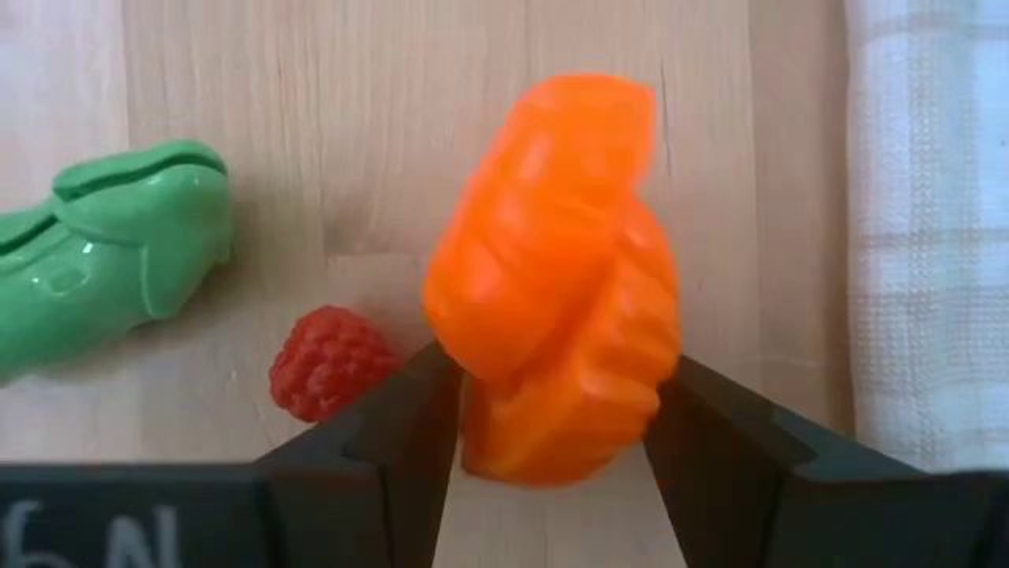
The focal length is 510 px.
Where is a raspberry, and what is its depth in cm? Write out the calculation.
Pixel: (335, 362)
Opposite edges: (273, 398), (371, 327)
Size in pixels = sqrt((371 - 273)**2 + (398 - 327)**2) = 121 px
Actual size ~ 2.3 cm
Distance from the camera = focal length * actual size / size in pixels = 510 * 2.3 / 121 = 9.7 cm
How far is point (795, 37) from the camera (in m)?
0.111
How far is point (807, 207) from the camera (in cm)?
10.8
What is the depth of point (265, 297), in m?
0.119
